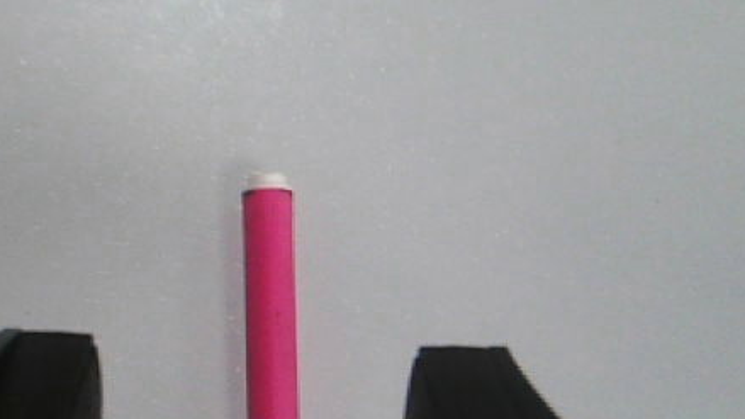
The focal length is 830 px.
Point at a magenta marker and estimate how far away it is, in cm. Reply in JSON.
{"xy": [267, 202], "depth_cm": 24.5}
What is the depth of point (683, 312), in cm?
26.4
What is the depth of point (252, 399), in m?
0.244
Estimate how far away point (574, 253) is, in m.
0.265
